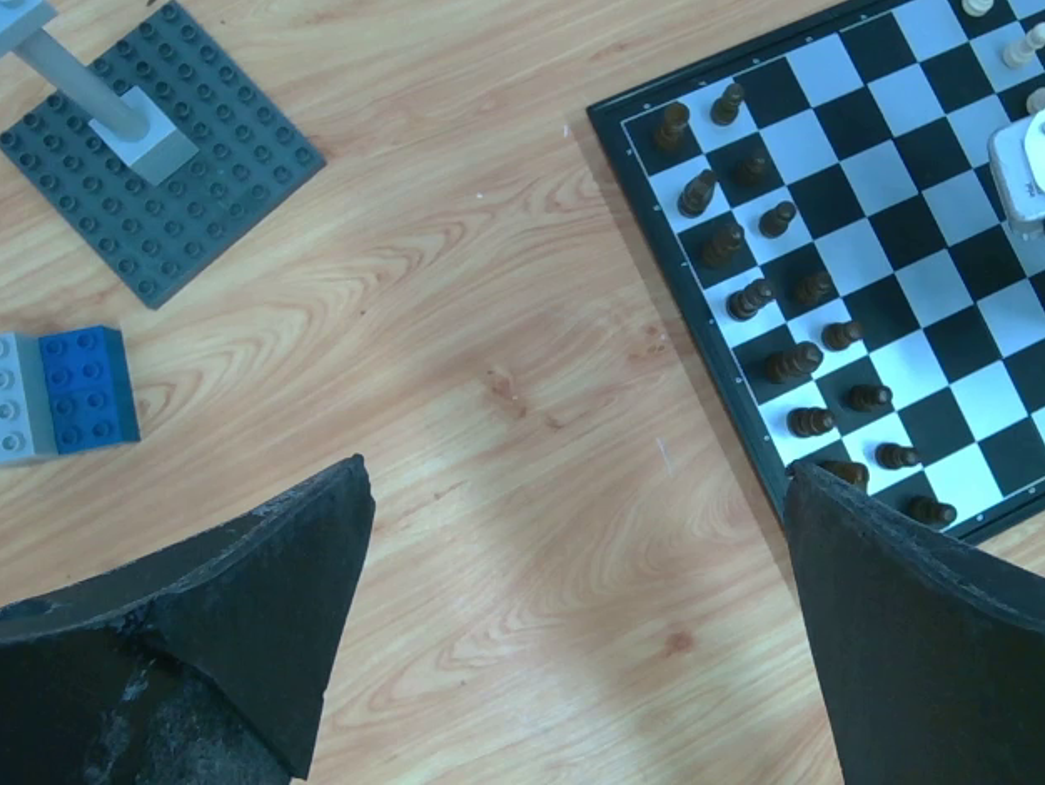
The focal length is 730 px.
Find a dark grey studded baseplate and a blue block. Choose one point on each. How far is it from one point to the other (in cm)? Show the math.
Dark grey studded baseplate: pixel (161, 229), depth ≈ 39.8 cm
Blue block: pixel (82, 354), depth ≈ 37.9 cm
Offset in the image plane ≈ 7.7 cm
Depth offset = 39.8 − 37.9 = 1.9 cm
Straight-line distance = √(offset in the image plane² + depth offset²) = √(7.7² + 1.9²) = 7.9 cm
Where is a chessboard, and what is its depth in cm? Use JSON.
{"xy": [1040, 396], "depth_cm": 41.1}
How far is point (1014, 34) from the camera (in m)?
0.431
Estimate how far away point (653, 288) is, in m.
0.423
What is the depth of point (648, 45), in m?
0.436
